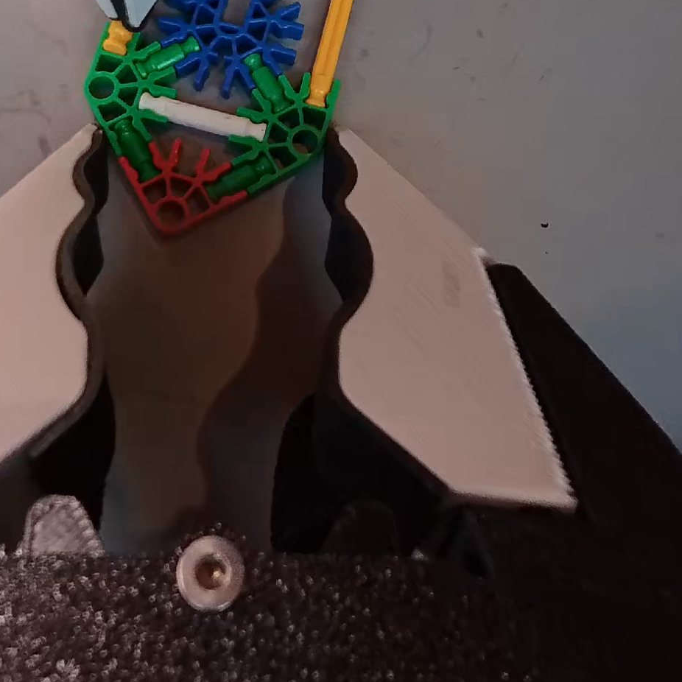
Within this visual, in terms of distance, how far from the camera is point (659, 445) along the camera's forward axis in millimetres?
80

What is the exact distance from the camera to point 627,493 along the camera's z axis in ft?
0.248

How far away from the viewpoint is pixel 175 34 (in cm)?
13.5

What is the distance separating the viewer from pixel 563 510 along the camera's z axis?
73 mm

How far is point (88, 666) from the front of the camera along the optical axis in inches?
2.00

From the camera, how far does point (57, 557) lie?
0.184 ft

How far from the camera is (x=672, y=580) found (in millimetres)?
70

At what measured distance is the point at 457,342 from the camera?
0.286 ft

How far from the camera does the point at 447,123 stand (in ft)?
0.509
